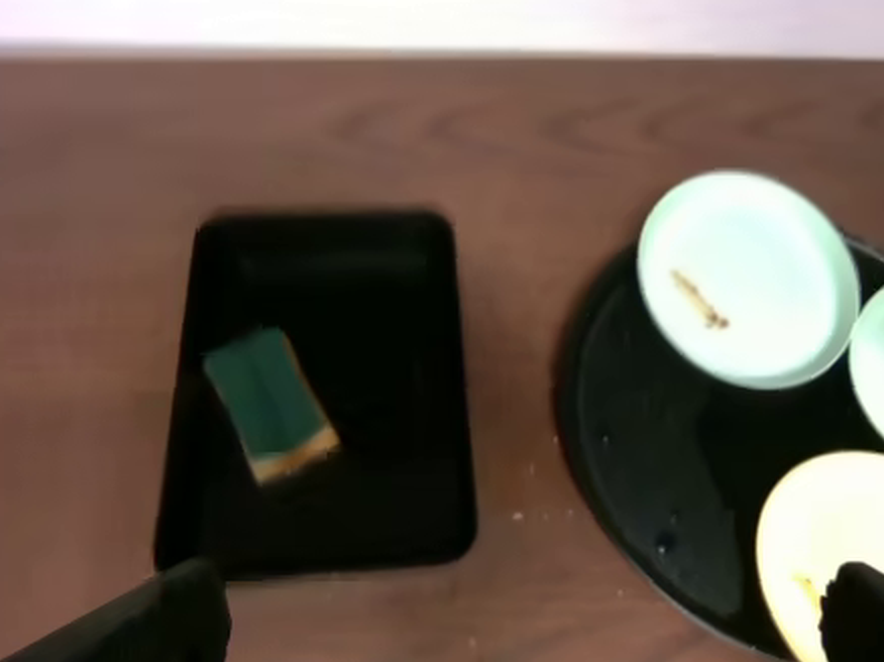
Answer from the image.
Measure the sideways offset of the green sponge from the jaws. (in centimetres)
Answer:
Left 18.2 cm.
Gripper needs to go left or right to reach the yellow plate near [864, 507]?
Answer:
Right.
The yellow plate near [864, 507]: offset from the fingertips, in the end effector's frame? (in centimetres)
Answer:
Right 24.2 cm, down 22.3 cm, forward 30.2 cm.
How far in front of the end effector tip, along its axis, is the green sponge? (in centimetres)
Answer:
Approximately 32.0 cm.
